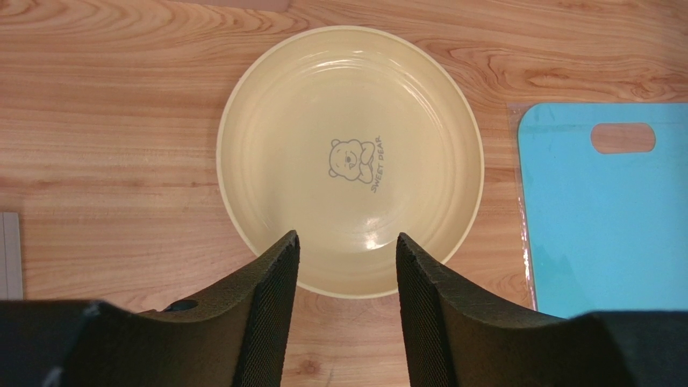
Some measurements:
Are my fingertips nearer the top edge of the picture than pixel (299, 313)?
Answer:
yes
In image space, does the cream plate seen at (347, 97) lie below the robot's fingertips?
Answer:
no
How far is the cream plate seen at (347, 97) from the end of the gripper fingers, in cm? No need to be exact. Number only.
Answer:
16
